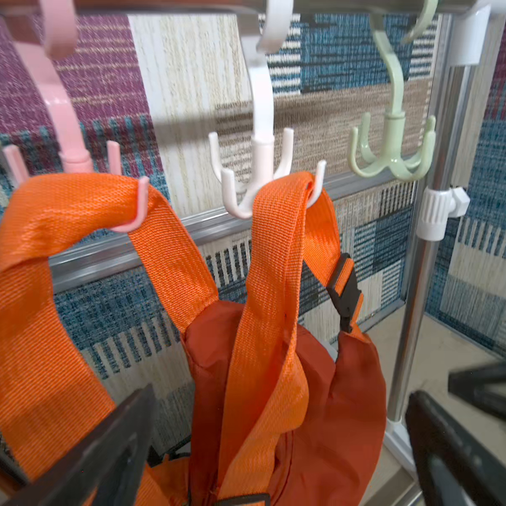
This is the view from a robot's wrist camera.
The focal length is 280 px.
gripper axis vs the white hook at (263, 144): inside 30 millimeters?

No

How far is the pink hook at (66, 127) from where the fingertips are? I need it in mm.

143 millimeters

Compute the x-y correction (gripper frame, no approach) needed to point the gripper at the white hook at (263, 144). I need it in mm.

Left 12 millimeters, then up 61 millimeters

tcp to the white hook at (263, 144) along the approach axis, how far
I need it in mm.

120 millimeters

